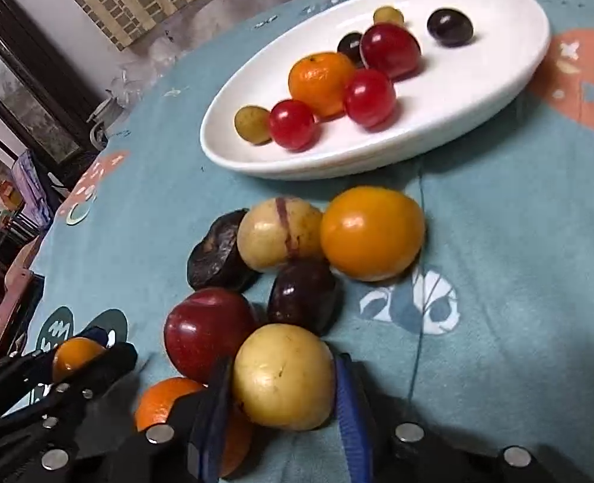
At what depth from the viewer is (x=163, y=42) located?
115.2cm

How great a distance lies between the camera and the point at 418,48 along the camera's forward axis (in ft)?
0.652

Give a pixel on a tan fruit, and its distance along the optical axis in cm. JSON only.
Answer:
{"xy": [280, 232], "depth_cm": 14.3}

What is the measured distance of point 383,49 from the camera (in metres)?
0.198

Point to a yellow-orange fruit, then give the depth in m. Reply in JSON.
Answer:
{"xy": [371, 232], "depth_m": 0.125}

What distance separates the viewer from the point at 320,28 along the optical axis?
1.007 feet

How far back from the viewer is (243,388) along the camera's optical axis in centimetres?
10.9

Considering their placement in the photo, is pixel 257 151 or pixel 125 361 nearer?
pixel 125 361

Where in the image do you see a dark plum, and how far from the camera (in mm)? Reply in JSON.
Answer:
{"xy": [303, 295], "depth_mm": 134}

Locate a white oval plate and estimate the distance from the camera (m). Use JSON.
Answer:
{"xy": [499, 45], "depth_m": 0.184}

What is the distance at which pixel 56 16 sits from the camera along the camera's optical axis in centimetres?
106.8

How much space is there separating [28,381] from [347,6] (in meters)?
0.398

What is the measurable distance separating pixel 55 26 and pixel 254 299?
1.691 meters

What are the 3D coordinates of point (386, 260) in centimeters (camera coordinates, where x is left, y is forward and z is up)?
(-3.2, 12.6, -0.7)

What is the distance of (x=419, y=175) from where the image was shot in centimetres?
16.3

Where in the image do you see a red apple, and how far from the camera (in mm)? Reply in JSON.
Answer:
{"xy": [211, 333], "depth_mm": 130}

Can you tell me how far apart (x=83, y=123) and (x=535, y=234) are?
5.435 ft

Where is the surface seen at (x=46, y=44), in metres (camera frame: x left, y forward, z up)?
(1.088, 1.153, 0.908)

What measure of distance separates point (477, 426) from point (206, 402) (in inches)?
3.22

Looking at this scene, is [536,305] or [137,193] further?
[137,193]

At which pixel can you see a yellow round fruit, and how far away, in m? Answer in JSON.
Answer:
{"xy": [283, 378], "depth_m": 0.106}

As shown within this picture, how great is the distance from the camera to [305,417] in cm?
10.6

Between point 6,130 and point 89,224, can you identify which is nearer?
point 89,224
